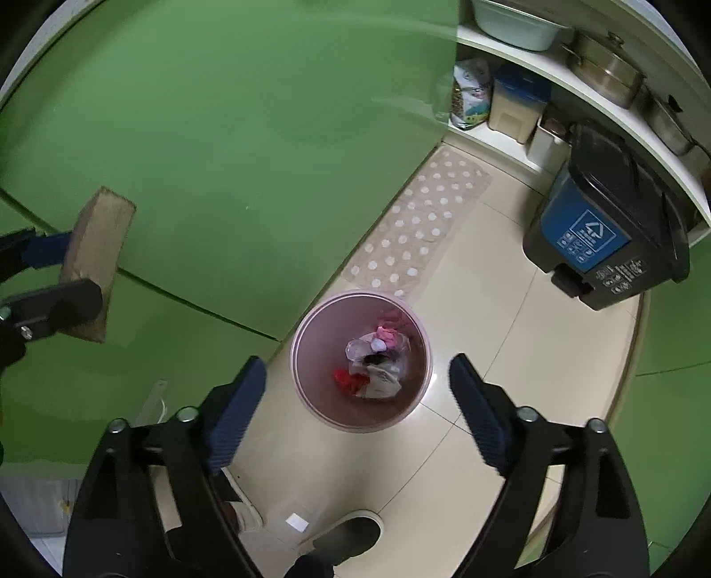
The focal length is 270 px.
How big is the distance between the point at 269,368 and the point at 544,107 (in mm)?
1089

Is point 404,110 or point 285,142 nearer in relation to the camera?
point 285,142

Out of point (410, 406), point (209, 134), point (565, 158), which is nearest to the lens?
point (209, 134)

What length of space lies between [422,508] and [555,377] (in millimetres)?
486

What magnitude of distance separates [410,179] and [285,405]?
2.488 feet

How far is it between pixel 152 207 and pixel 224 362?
13.54 inches

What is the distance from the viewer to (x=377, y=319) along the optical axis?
516 mm

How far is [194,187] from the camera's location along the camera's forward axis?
23.3 cm

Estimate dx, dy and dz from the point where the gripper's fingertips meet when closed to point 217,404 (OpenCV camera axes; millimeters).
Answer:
(-46, 1, -54)

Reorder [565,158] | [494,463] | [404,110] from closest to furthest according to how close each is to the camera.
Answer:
[494,463]
[404,110]
[565,158]

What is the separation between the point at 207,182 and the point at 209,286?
0.148 meters

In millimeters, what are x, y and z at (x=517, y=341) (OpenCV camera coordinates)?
(422, 139, 613)

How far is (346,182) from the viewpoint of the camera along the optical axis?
0.485 meters

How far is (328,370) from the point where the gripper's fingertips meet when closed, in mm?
391

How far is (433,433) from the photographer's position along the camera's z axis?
0.575 m

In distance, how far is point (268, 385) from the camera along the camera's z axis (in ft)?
2.180

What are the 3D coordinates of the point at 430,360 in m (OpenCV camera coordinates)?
(0.100, 0.096, 0.346)

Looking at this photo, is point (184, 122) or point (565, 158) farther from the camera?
point (565, 158)

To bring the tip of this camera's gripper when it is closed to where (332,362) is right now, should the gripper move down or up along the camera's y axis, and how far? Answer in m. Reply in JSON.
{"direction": "down", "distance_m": 0.106}

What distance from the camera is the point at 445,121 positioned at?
71.7cm

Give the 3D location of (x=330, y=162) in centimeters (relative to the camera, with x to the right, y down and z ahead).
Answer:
(-3.9, -20.2, 40.9)

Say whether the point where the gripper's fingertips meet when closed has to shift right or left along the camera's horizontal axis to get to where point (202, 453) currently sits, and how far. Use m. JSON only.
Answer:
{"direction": "left", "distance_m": 0.043}

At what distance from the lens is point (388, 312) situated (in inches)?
18.07

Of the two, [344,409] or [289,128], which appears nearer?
[289,128]

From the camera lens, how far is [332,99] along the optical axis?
315 millimetres

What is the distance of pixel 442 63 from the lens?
47.3cm

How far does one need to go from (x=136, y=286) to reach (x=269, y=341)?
14.98 inches
